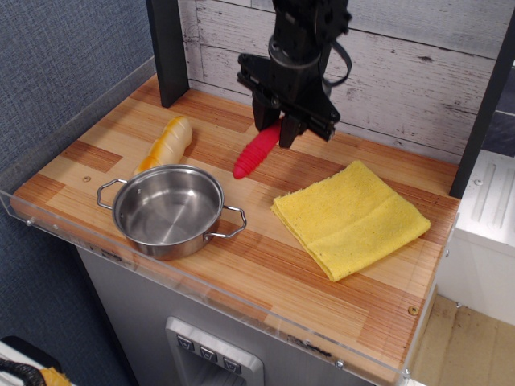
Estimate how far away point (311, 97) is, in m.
0.400
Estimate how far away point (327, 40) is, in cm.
34.6
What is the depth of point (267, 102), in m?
0.422
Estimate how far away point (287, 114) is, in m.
0.417
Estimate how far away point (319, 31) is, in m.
0.326
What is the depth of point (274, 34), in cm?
35.6
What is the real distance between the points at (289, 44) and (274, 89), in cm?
5.5
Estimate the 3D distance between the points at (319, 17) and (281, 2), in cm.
4.7
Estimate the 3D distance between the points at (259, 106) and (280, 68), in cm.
5.7
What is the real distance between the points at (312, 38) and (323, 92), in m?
0.067
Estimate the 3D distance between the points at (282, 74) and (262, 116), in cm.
6.4
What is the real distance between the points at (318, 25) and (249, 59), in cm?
10.6
